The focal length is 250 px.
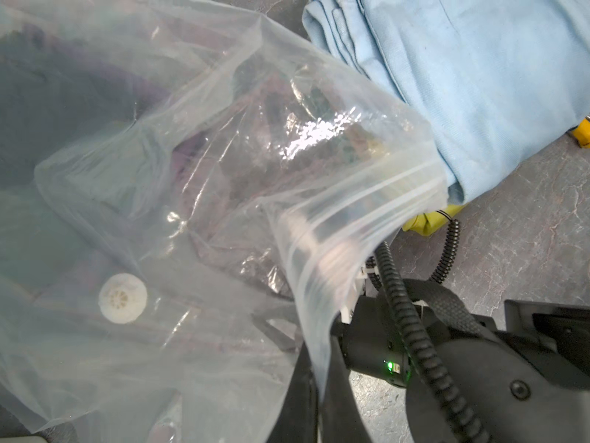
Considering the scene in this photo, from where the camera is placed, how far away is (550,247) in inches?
12.46

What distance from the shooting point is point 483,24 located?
237 millimetres

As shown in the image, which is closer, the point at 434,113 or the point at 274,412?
the point at 434,113

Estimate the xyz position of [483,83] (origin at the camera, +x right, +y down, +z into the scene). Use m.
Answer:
(0.189, -0.129, 0.229)

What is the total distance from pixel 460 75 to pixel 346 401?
0.28 m

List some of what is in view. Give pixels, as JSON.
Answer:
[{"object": "vacuum bag", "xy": [151, 192]}]

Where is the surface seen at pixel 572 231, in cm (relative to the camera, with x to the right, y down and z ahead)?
(39.6, 1.3, 32.0)

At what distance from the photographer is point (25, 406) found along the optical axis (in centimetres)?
29.2

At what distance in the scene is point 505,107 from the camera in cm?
22.8

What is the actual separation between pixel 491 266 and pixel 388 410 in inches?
8.59

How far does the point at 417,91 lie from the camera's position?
0.23 m

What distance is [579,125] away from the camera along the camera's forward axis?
32.6 cm

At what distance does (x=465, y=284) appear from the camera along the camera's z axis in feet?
1.02

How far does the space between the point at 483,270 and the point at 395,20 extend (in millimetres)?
303

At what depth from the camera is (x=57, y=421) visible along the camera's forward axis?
0.29 metres

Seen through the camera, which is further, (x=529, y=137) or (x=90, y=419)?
(x=90, y=419)

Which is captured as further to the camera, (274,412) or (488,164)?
(274,412)

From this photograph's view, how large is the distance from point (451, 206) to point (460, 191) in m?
0.02
